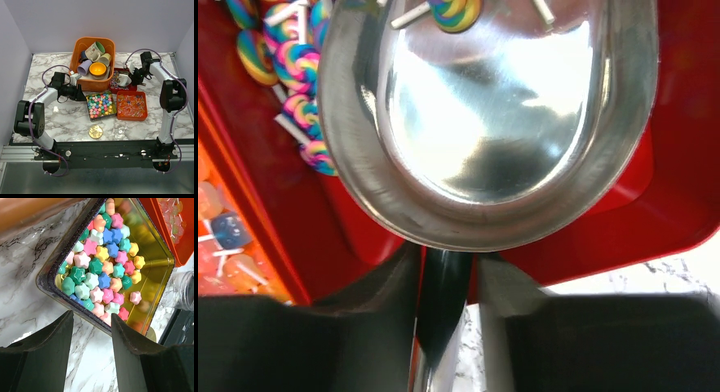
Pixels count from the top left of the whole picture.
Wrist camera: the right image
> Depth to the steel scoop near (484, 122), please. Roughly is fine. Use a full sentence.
The distance from the camera to the steel scoop near (484, 122) comes out to 11 centimetres.
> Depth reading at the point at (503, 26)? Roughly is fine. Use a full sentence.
The estimated depth of the point at (503, 26) from the camera is 11 centimetres.
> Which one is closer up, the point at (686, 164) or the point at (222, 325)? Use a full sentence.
Between the point at (686, 164) and the point at (222, 325), the one more in the foreground is the point at (222, 325).
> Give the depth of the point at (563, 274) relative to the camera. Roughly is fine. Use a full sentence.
Measured from the camera, the point at (563, 274) is 14 centimetres away.
